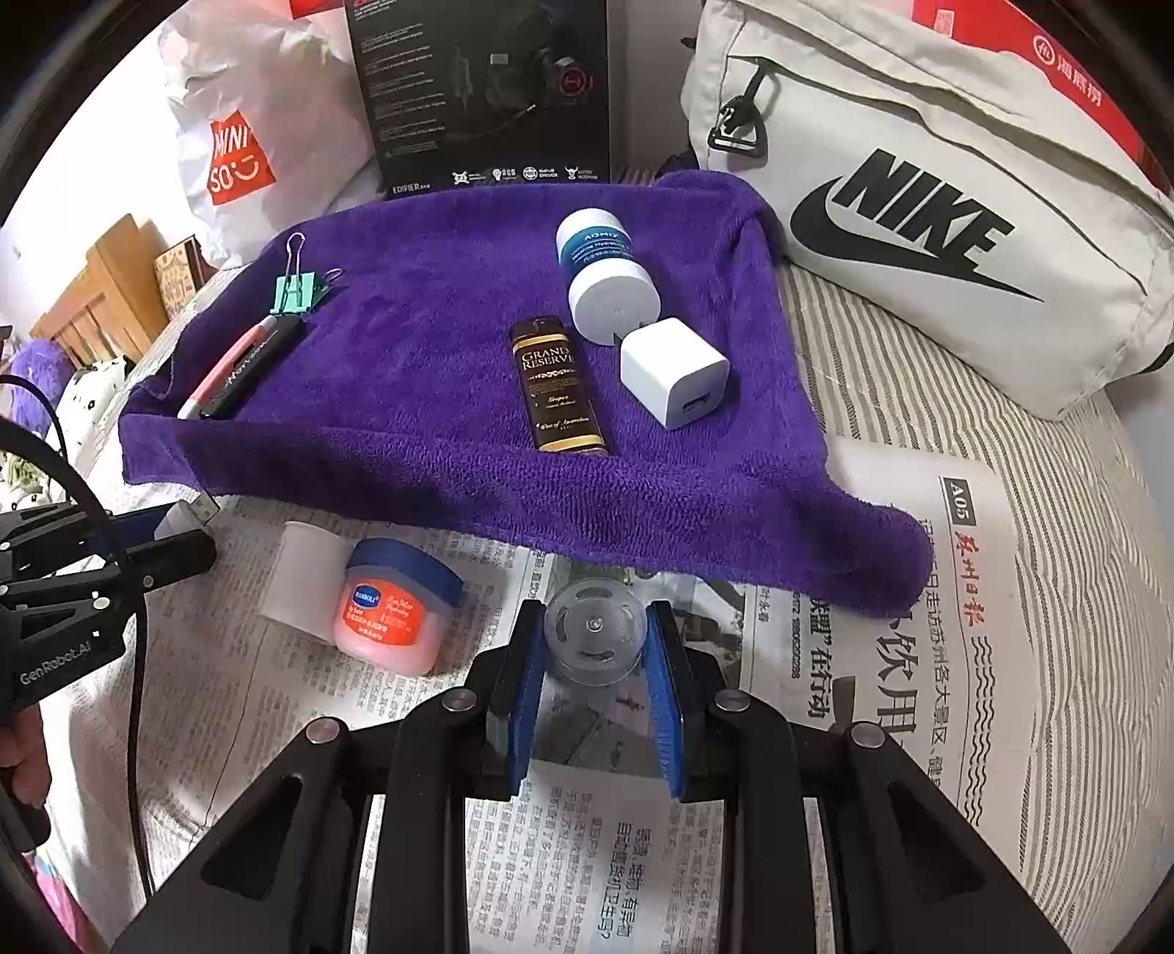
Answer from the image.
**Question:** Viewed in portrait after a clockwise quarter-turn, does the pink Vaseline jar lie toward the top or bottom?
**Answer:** Top.

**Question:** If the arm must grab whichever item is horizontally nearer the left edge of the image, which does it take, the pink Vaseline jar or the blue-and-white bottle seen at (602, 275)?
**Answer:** The pink Vaseline jar.

